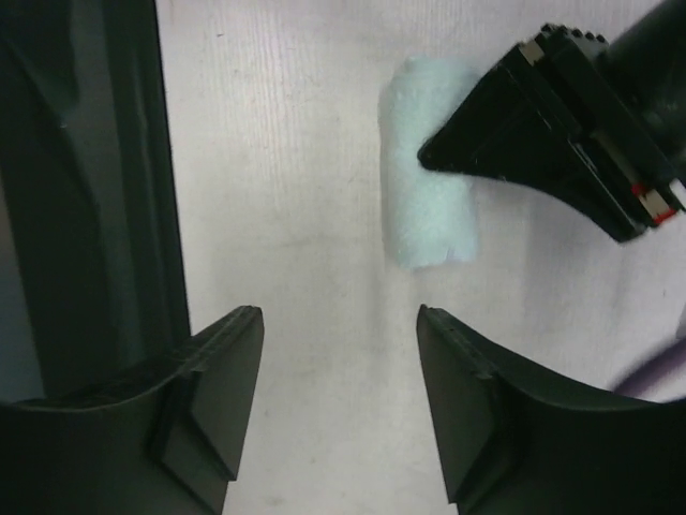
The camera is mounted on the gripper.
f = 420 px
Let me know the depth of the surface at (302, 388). The surface at (302, 388) sits about 34.0 centimetres away.
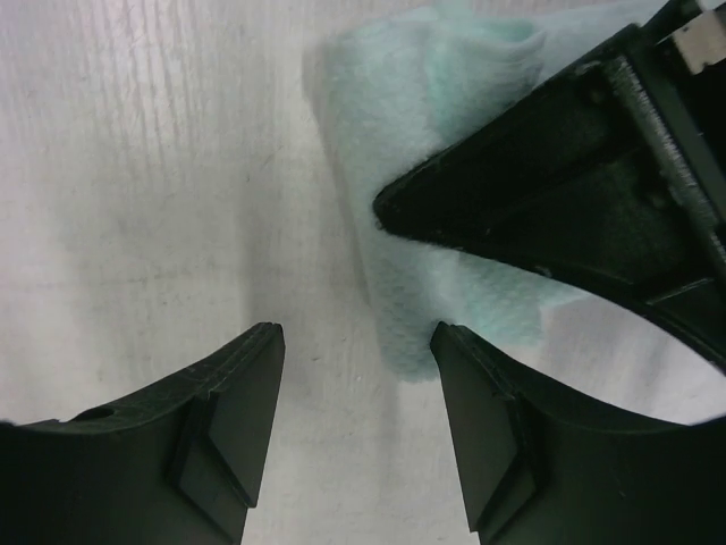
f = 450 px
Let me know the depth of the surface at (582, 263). The surface at (582, 263) sits about 12.5 centimetres away.
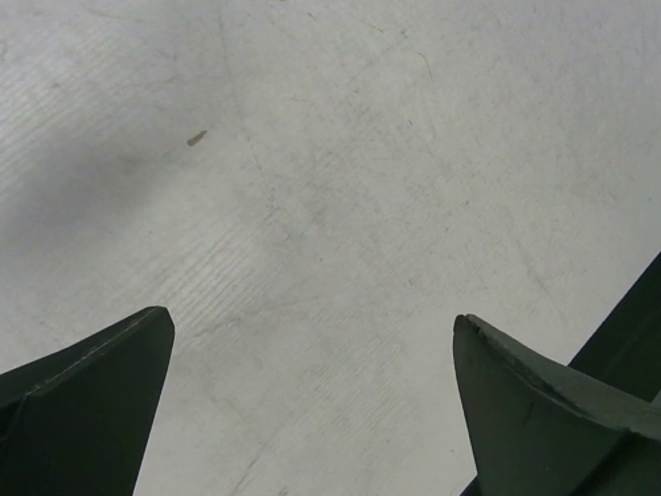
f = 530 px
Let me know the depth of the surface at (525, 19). The surface at (525, 19) sits about 37.1 centimetres away.
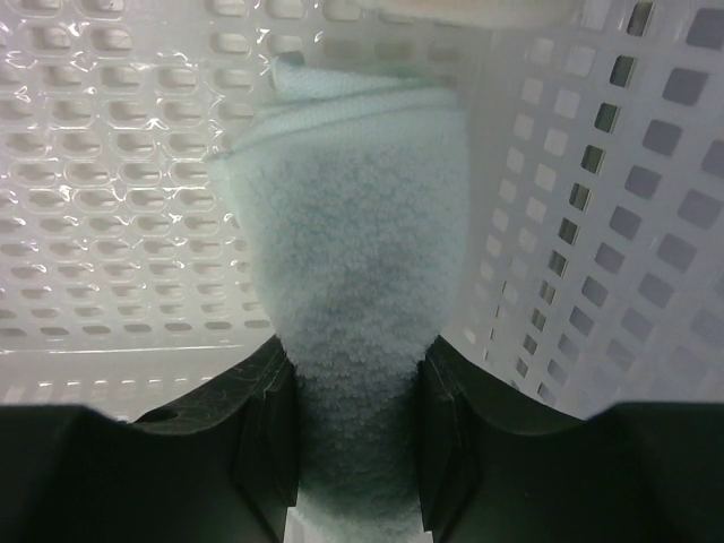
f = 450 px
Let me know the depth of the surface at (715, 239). The surface at (715, 239) sits about 11.6 centimetres away.
